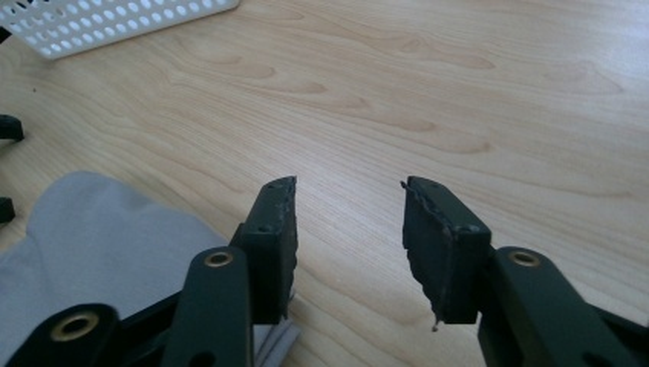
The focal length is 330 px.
The cloth at (98, 245) is at a depth of 19.0 cm.
Relative to the camera, the basket at (107, 23) sits at a depth of 33.1 cm.
The distance from the camera to the spot at (147, 315) is 6.3 cm.
The spot at (251, 78) appears at a camera distance of 26.9 cm.
The z-distance from the camera to the spot at (213, 165) is 23.6 cm.
Comparing the spot at (282, 112) with the spot at (452, 220), the object at greater depth is the spot at (282, 112).
